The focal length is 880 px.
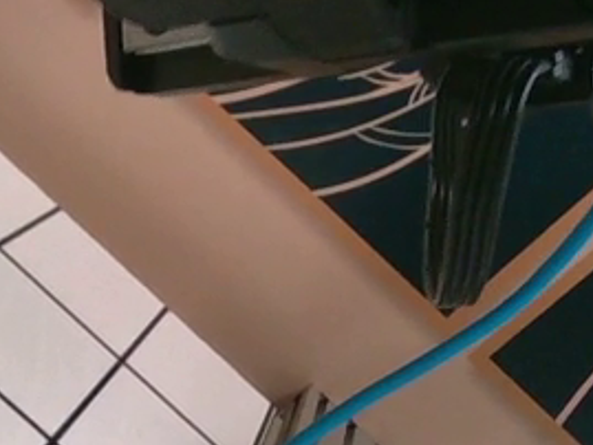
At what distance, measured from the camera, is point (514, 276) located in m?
0.62

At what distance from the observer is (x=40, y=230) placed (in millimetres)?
551

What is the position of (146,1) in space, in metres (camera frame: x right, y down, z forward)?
(-0.014, -0.020, 0.082)

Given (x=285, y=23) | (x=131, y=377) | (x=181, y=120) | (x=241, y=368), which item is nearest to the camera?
(x=285, y=23)

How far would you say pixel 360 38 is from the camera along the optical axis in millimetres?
87

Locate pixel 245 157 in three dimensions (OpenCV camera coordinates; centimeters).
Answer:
(-3.7, -4.5, 63.2)

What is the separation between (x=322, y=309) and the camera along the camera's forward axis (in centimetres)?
65.2

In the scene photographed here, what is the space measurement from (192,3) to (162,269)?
0.59 m

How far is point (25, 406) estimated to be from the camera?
0.42 metres

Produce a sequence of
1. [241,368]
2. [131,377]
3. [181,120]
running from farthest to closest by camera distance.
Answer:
[241,368] → [181,120] → [131,377]

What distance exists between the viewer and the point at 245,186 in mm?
637

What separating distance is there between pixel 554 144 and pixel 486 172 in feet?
1.58

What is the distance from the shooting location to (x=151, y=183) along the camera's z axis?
2.117 feet

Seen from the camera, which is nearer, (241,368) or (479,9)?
(479,9)

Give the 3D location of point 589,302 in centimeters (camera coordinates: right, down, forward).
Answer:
(20.4, 5.7, 62.3)

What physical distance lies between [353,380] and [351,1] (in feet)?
1.97

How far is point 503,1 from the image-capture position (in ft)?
0.28

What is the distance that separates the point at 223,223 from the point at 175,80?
52.2 cm

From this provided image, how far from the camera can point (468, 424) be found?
2.167 ft

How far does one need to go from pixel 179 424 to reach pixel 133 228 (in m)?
0.20

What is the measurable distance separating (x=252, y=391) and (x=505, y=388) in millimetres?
193

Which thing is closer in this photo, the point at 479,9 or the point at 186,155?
the point at 479,9

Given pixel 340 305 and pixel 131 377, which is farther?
pixel 340 305
